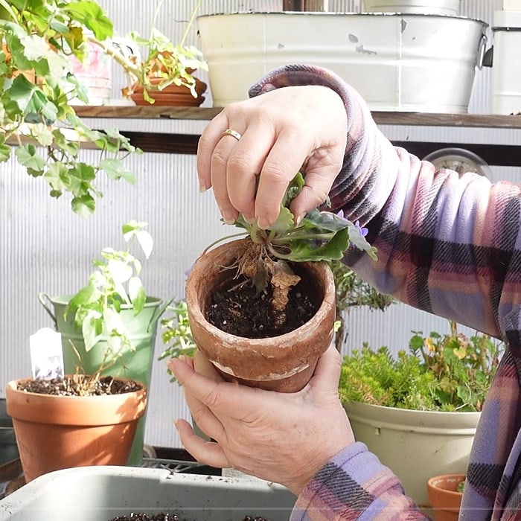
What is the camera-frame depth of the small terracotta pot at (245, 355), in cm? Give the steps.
Edges: (244, 238), (245, 385)
Real span parallel to the image plane ≈ 11.3 cm
Span in the image = √((245 - 244)² + (385 - 238)²) = 147 px
Focal length ≈ 800 px
Distance from the camera = focal length · real span / span in the image = 800 · 11.3 / 147 = 61.5 cm
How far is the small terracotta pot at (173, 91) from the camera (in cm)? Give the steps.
Edges: (132, 93), (205, 92)
Real span parallel to the image plane ≈ 12.0 cm
Span in the image = √((205 - 132)² + (93 - 92)²) = 73 px
Distance from the camera = focal length · real span / span in the image = 800 · 12.0 / 73 = 131.5 cm
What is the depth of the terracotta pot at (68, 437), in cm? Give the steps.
Edges: (6, 407), (145, 407)
Real span parallel to the image plane ≈ 21.7 cm
Span in the image = 145 - 6 = 139 px
Distance from the camera = focal length · real span / span in the image = 800 · 21.7 / 139 = 124.9 cm
